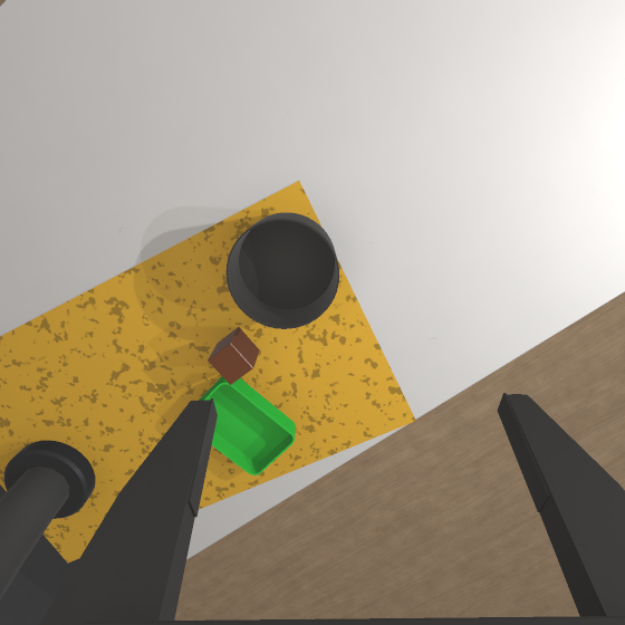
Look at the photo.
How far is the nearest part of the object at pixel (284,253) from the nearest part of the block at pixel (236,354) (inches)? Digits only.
1.3

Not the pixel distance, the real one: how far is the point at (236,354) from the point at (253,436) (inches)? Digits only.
4.8

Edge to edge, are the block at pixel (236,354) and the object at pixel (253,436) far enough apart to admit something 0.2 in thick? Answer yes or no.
yes

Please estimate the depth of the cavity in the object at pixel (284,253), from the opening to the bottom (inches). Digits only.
1.8

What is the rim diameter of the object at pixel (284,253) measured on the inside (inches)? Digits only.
3.5

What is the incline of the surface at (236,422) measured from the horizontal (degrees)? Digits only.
0

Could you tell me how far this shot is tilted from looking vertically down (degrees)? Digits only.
19

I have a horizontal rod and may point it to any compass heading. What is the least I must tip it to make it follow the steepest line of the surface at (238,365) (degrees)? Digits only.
0

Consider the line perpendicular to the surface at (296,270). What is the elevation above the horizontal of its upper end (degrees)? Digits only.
90

